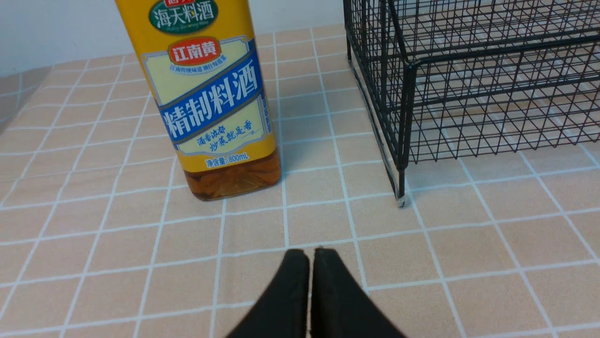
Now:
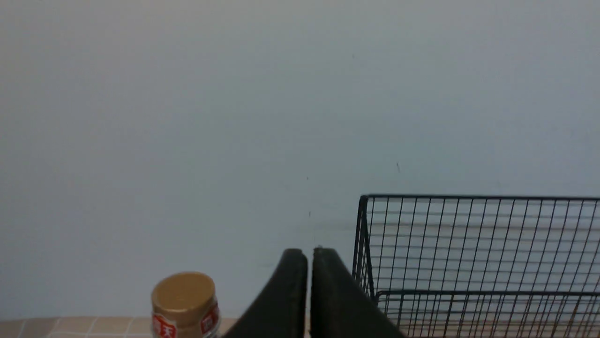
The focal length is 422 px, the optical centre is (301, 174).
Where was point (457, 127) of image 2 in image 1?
out of view
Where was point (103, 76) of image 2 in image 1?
out of view
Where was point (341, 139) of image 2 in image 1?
out of view
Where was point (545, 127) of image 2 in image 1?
out of view
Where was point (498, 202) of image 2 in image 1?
out of view
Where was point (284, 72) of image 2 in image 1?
out of view
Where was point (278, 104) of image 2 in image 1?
out of view
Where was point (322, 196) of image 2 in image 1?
out of view
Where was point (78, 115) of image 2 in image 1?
out of view
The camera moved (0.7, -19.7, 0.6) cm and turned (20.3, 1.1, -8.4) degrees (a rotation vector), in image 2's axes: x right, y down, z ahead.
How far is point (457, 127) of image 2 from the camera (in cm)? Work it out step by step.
In image 1: out of view, so can't triangulate
Depth by eye ≈ 47.4 cm
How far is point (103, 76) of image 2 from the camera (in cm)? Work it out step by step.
In image 1: out of view, so can't triangulate
Depth by eye ≈ 45.4 cm
